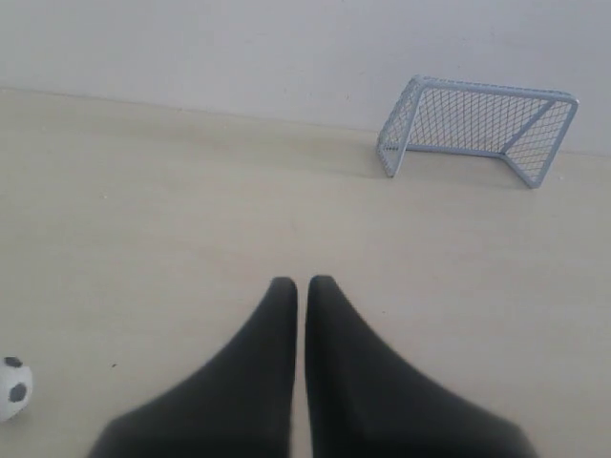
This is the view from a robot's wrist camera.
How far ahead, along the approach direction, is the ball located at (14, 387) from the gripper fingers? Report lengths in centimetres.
11.7 centimetres
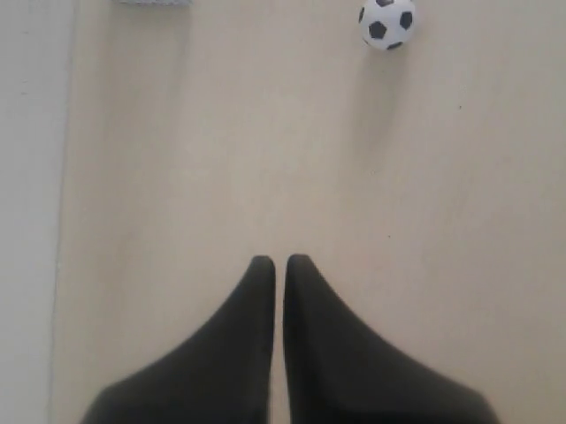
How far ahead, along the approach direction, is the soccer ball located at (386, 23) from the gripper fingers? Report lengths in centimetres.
17.7 centimetres
